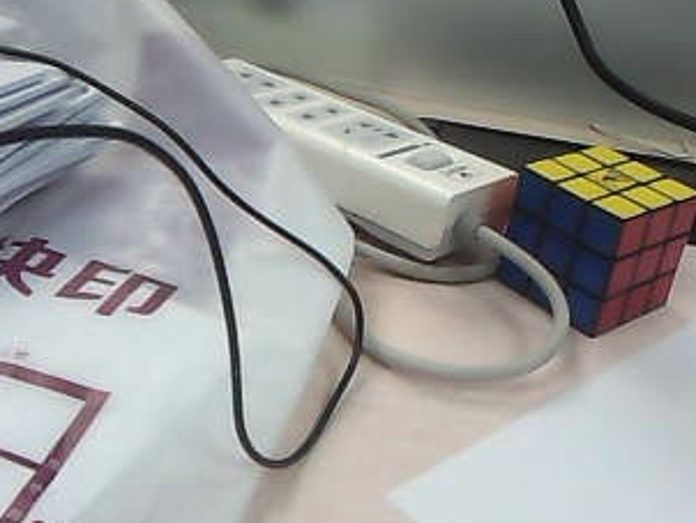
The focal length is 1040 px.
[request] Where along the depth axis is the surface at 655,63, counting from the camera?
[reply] Roughly 65.2 centimeters.
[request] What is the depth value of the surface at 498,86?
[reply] 67.3 centimeters from the camera.
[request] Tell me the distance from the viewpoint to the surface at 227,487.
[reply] It's about 31.8 centimeters away.
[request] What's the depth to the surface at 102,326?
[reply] Close to 35.6 centimeters.
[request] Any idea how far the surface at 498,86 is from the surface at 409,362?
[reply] Close to 31.5 centimeters.
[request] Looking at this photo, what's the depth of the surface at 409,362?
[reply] Estimated at 40.8 centimeters.
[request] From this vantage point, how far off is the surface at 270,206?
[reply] Somewhere near 41.6 centimeters.
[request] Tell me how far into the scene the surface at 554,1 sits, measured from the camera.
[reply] Close to 64.0 centimeters.
